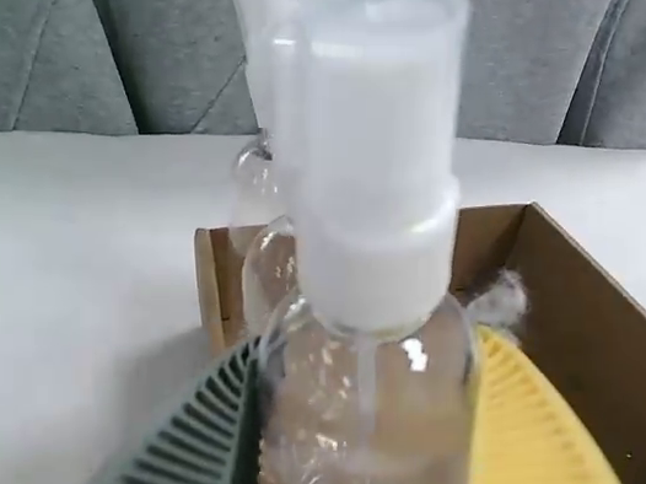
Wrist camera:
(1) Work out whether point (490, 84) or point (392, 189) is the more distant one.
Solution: Seen from the camera, of point (490, 84) and point (392, 189) the further one is point (490, 84).
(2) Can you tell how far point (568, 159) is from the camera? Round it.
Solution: The estimated depth of point (568, 159) from the camera is 46cm.
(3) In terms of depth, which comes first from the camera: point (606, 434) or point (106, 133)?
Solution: The nearer to the camera, of point (606, 434) and point (106, 133), is point (606, 434).
